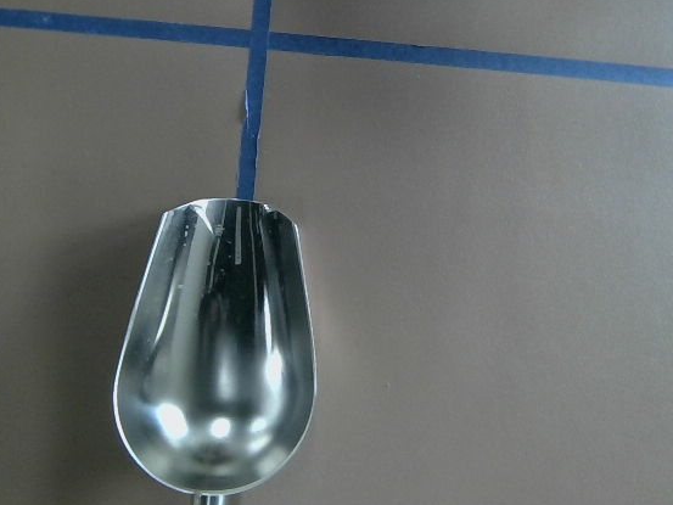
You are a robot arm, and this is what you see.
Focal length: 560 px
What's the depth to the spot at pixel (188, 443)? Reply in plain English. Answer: 28.1 cm.
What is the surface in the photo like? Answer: It is a flat, plain, brownish-grey surface with blue lines across it.
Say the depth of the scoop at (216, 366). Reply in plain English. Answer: Looks like 28.7 cm.
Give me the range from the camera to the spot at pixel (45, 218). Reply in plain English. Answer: I'd say 31.0 cm.
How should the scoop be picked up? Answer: Grip it by its handle, which extends out of the bottom of the view.
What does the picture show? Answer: A shiny metal scoop lies on a plain brownish-grey surface marked with crossing strips of blue tape.
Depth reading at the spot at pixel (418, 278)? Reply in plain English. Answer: About 31.6 cm.
